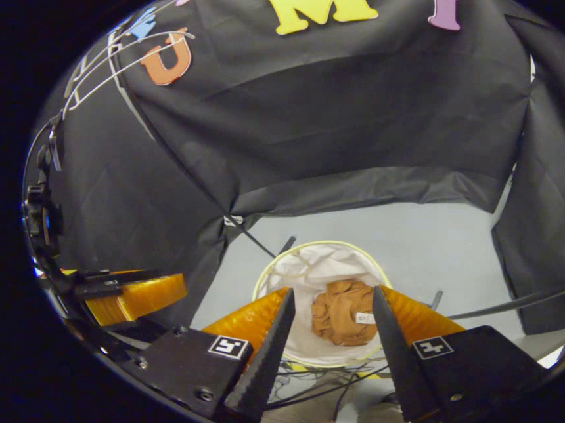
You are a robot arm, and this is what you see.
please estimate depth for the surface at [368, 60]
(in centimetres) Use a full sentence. The surface at [368, 60] appears at a camera distance of 50 cm.
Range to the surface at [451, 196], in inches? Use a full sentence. From where the picture was taken, the surface at [451, 196] is about 35 in away.
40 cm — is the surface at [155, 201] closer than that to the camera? no
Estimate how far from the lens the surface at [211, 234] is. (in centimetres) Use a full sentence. The depth of the surface at [211, 234] is 128 cm.
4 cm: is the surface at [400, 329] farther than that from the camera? yes
